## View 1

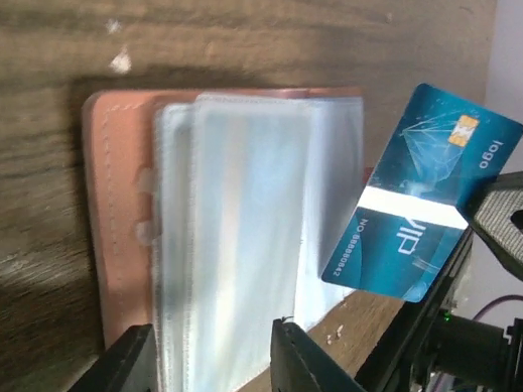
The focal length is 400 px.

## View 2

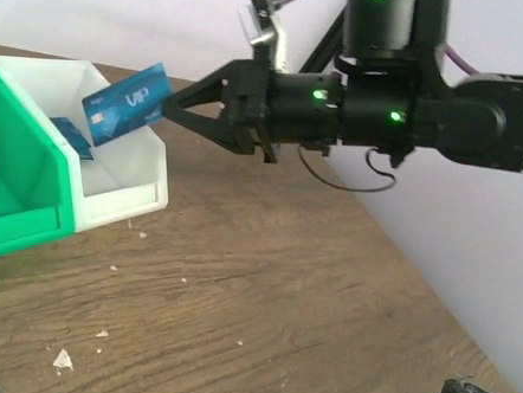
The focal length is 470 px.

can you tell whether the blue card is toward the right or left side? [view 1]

Right

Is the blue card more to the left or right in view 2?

Left

